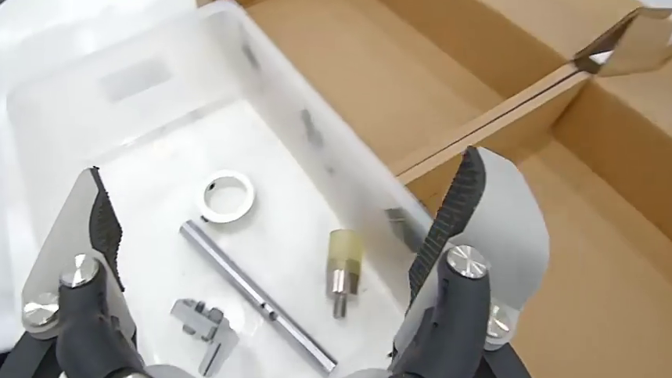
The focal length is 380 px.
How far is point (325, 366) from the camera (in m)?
0.248
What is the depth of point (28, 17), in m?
0.488
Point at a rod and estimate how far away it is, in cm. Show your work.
Location: (264, 304)
Edges: (182, 225), (332, 370)
Apparent size = √((332 - 182)² + (370 - 225)²) = 209 px
True size ≈ 15.6 cm
Depth = focal length × true size / apparent size = 380 × 15.6 / 209 = 28.4 cm
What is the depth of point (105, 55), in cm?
30.6
